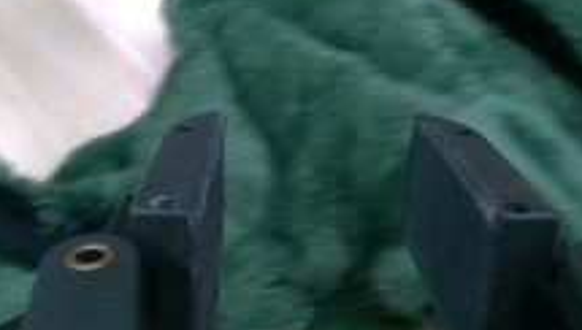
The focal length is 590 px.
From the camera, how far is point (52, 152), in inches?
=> 8.0
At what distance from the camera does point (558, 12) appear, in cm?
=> 16.0
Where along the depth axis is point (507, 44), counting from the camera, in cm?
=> 16.6
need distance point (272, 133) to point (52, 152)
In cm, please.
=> 9.3
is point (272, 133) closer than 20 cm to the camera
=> yes
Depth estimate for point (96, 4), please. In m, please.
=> 0.233
